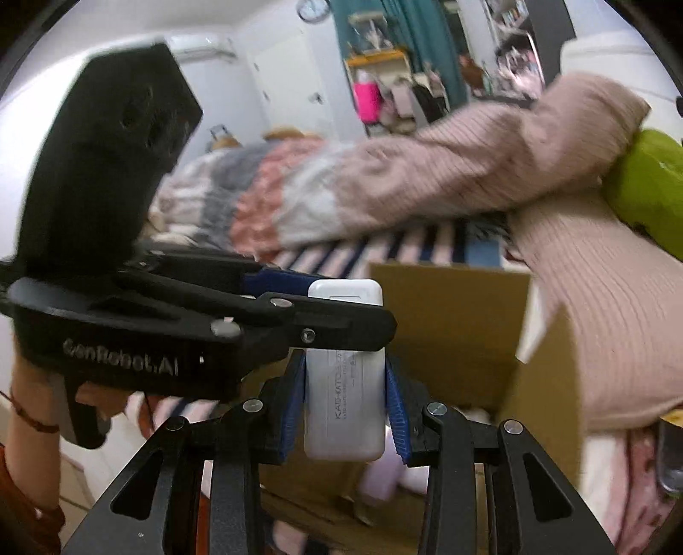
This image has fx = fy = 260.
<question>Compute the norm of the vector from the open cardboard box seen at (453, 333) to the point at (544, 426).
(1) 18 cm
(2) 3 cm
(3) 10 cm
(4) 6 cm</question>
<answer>(3)</answer>
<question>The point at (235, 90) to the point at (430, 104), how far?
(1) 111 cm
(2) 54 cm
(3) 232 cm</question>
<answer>(3)</answer>
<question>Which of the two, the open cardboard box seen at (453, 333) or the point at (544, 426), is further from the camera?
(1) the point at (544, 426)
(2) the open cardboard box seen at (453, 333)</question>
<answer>(2)</answer>
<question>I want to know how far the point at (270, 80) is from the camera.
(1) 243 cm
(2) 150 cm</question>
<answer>(1)</answer>
